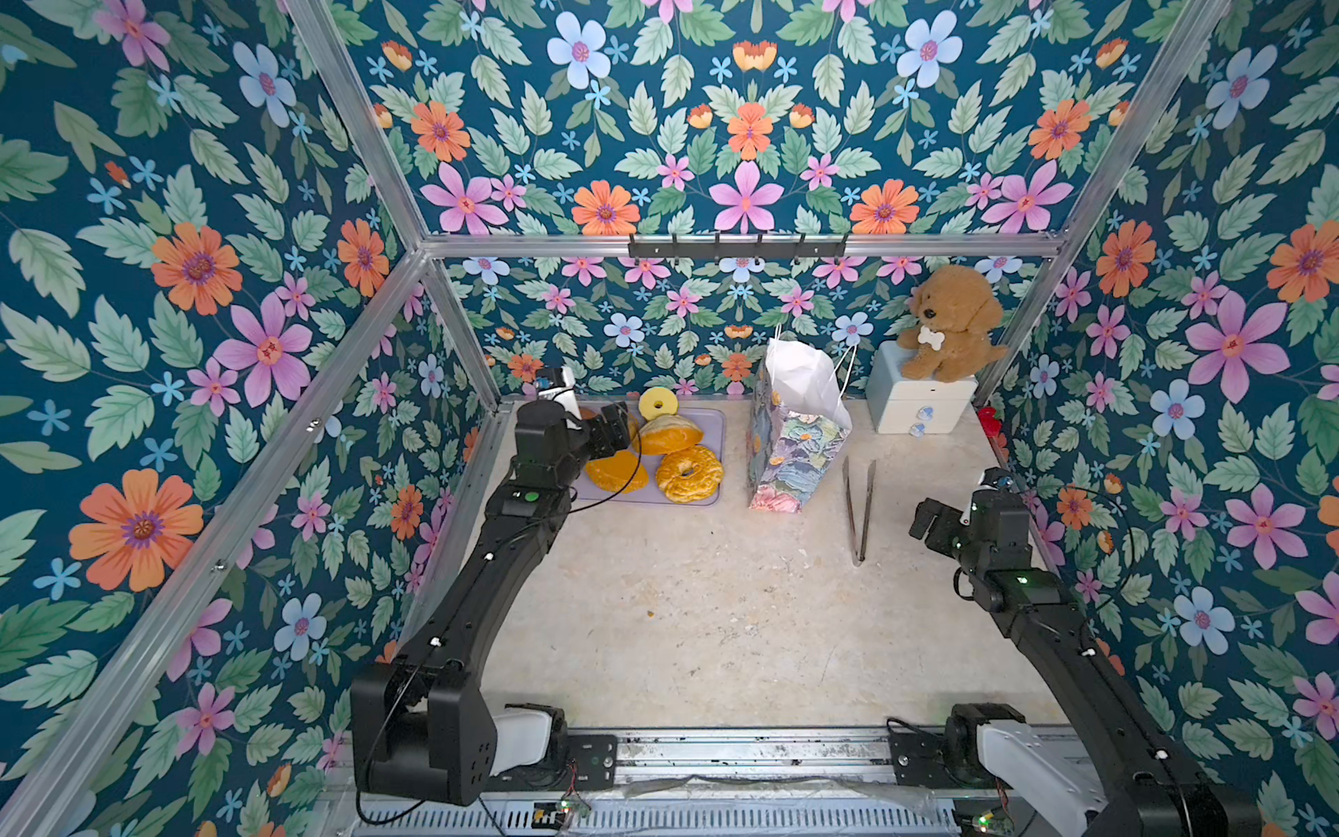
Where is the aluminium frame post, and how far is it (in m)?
(1026, 347), 1.091 m
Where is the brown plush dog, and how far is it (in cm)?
(957, 326), 93.1 cm
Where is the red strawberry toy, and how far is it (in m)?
(987, 420), 1.199 m
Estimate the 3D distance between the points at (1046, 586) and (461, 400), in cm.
113.3
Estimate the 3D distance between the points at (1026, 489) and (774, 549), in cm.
58.0
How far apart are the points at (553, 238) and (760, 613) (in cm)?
78.0
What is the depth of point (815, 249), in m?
0.935
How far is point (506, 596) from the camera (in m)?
0.508
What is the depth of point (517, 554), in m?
0.527
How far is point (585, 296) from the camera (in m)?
1.056
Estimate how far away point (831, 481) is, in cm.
107.1
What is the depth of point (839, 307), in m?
1.083
